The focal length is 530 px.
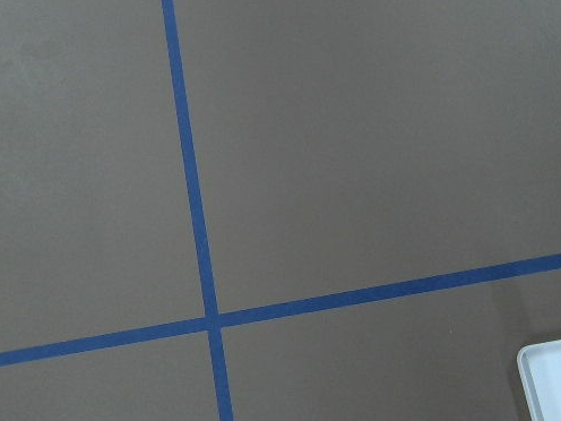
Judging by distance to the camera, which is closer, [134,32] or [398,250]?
[398,250]

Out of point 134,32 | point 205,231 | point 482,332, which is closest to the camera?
point 482,332

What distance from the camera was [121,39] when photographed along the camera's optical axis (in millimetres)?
445

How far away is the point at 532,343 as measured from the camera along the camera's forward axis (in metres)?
0.371

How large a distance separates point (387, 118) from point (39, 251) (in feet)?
0.975

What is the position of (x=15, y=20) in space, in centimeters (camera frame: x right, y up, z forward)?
(-23.8, 17.0, 45.9)

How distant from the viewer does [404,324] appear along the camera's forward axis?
382 millimetres

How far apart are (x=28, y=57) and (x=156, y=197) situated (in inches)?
6.98

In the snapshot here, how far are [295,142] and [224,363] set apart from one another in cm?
17.6

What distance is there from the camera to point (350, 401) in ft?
1.242

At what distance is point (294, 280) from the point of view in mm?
396

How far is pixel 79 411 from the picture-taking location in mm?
398

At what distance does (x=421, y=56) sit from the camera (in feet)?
1.353

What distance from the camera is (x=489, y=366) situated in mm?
372

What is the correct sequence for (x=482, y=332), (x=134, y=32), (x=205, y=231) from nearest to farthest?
(x=482, y=332) < (x=205, y=231) < (x=134, y=32)

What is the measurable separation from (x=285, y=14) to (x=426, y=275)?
238 mm

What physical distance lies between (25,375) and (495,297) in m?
0.357

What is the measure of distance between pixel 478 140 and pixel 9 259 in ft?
1.250

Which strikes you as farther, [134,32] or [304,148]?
[134,32]

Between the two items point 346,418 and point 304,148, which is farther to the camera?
point 304,148

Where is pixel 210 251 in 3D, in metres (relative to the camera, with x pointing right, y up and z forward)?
(-0.054, -0.032, 0.406)

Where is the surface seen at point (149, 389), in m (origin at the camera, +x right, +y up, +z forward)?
(-0.097, -0.133, 0.395)

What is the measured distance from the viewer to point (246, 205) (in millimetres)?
409
